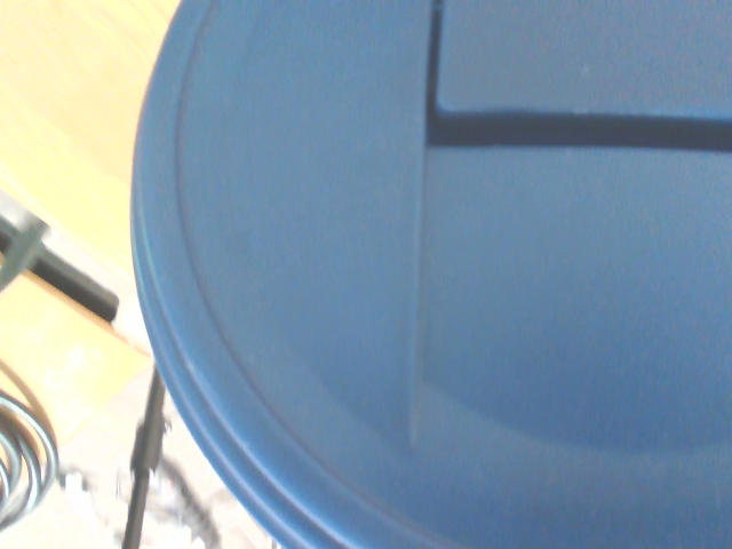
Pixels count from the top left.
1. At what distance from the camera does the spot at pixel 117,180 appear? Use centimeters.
39.0
